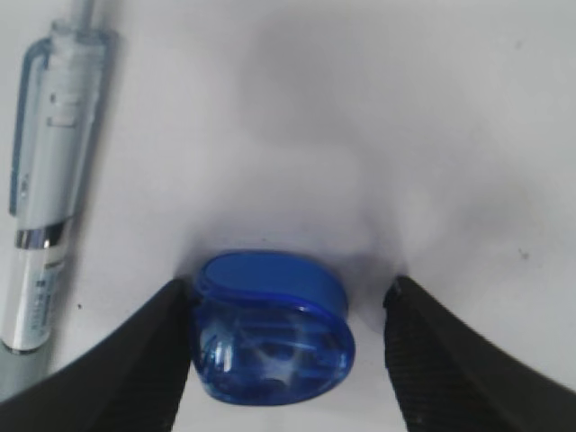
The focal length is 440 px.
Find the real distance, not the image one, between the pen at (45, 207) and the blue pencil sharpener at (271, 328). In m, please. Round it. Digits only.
0.06

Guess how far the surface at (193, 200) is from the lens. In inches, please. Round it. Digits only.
4

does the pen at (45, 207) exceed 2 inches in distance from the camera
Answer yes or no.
yes

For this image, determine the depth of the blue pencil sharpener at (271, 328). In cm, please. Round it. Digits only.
10

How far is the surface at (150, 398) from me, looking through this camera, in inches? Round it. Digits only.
3

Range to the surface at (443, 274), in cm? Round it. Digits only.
11

